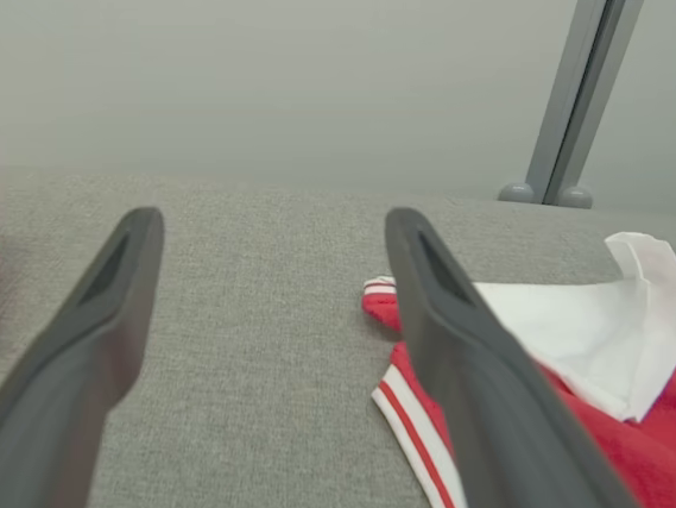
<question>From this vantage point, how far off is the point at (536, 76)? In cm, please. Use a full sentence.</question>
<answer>The range from the camera to the point at (536, 76) is 64.3 cm.</answer>
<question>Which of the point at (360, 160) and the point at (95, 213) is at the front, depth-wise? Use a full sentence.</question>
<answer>Looking at the point at (360, 160) and the point at (95, 213), what sits nearer the lens is the point at (95, 213).</answer>
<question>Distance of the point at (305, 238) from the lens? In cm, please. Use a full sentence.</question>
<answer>By my estimate, the point at (305, 238) is 35.0 cm from the camera.</answer>
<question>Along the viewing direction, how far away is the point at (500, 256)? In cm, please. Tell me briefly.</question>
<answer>The depth of the point at (500, 256) is 35.2 cm.</answer>
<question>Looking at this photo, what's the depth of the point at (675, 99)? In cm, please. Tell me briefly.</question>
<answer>The point at (675, 99) sits 66.1 cm from the camera.</answer>
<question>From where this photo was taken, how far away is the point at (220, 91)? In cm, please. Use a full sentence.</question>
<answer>The estimated depth of the point at (220, 91) from the camera is 65.6 cm.</answer>
